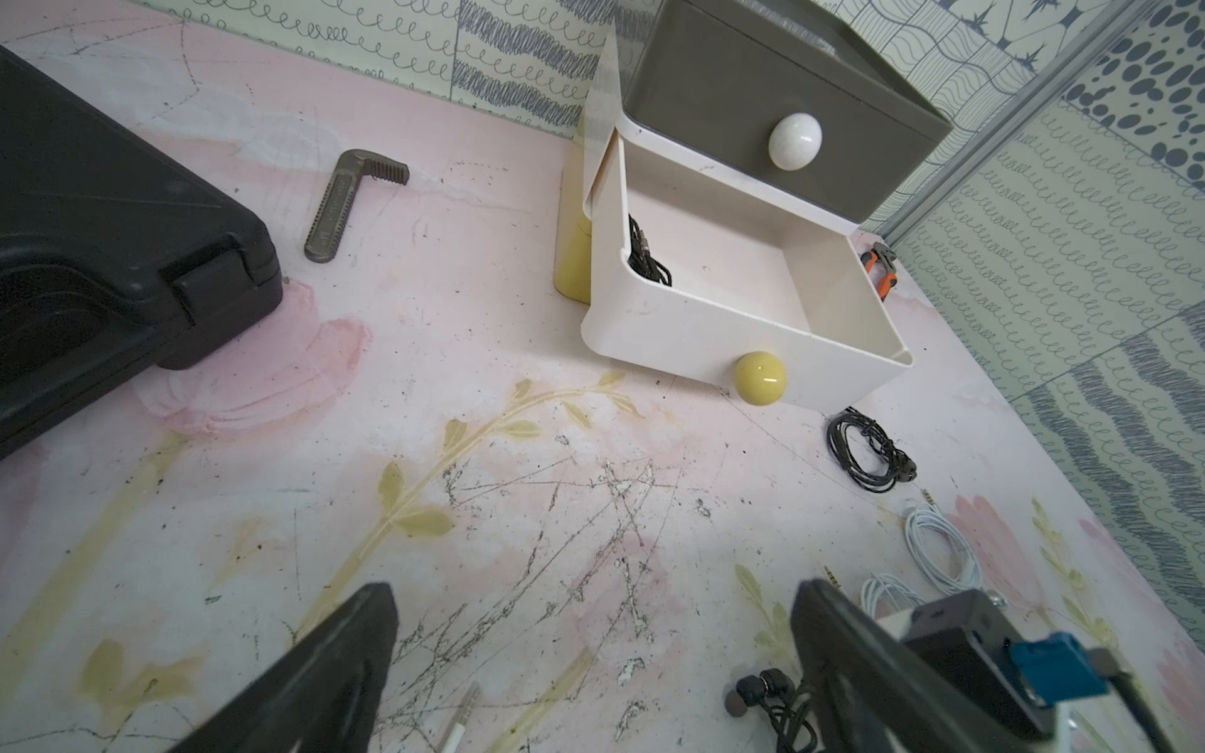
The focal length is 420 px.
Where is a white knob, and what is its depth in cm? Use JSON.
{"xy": [797, 132], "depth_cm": 24.4}
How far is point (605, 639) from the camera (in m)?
0.232
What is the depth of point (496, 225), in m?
0.386
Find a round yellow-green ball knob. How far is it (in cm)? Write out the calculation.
Pixel: (759, 369)
Edge pixels: (734, 378), (786, 378)
Apparent size = 786 - 734 = 52 px
Real size ≈ 2.7 cm
Distance = focal length · real size / apparent size = 420 · 2.7 / 52 = 21.8 cm
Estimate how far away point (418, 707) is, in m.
0.188
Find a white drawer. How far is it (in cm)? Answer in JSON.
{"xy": [772, 288], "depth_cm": 34.7}
